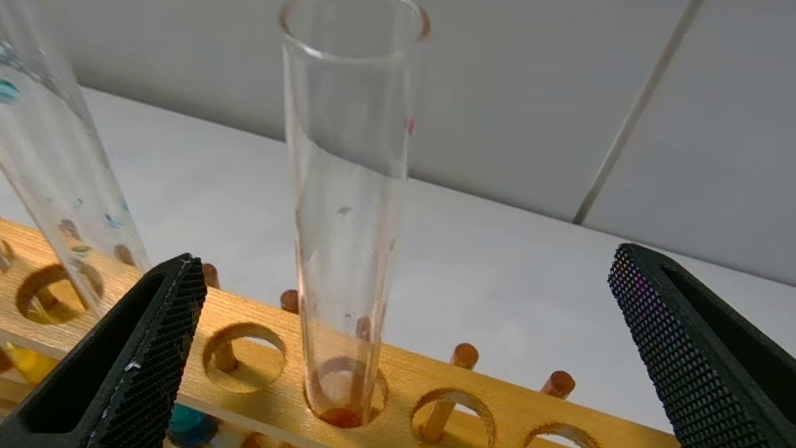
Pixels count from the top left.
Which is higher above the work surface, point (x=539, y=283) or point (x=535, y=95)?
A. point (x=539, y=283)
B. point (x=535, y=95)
B
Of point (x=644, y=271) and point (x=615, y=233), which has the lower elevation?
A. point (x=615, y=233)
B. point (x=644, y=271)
A
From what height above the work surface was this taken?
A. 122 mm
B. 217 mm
B
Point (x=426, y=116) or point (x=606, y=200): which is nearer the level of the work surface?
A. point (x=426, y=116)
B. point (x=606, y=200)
B
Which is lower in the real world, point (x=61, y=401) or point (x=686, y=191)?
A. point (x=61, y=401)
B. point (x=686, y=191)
B
